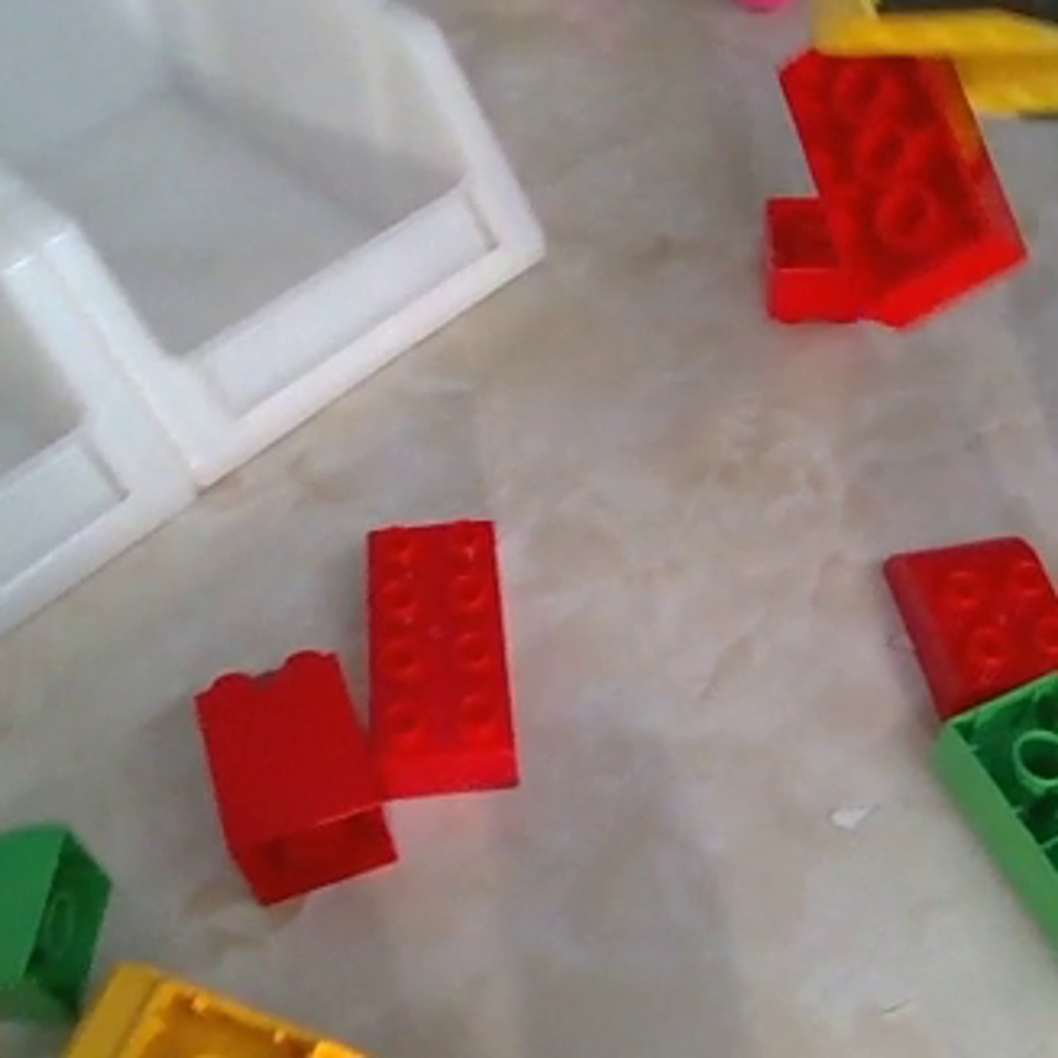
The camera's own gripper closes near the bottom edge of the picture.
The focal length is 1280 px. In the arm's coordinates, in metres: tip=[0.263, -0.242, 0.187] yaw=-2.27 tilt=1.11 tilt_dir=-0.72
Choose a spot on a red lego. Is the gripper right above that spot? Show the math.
Red lego: pixel (901, 189)
Where the gripper would land: below the picture
Gap right in the picture ≈ 0.063 m
Gap up in the picture ≈ 0.194 m
Picture right, in the arm's axes = (cos(yaw), sin(yaw)) = (cos(-2.27), sin(-2.27)) = (-0.644, -0.765)
Picture up, in the arm's axes = (-sin(yaw), cos(yaw)) = (0.765, -0.644)
Move = gap right × picture right + gap up × picture up = 0.063 × (-0.644, -0.765) + 0.194 × (0.765, -0.644) = (0.108, -0.173) m
Goal = tip + move = (0.263, -0.242) + (0.108, -0.173) = (0.371, -0.415) m
Length of the move = √(0.108² + (-0.173)²) = 0.204 m
Lined up (within 0.02 m)? 0.204 ≥ 0.02, so no
